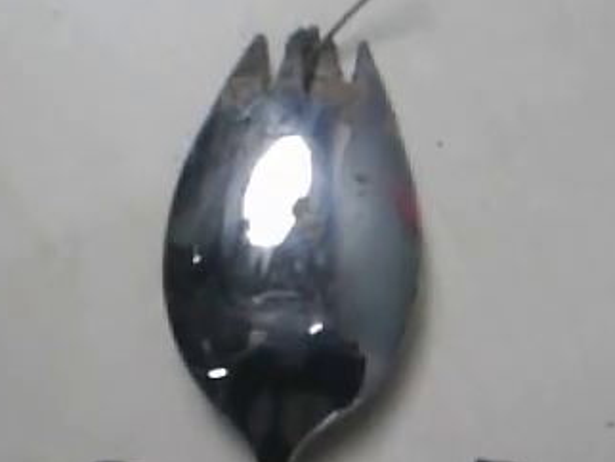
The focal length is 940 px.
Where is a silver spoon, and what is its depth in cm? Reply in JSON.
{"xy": [285, 270], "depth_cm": 13.8}
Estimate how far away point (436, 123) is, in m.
0.151
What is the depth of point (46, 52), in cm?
15.3
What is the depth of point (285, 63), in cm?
14.8
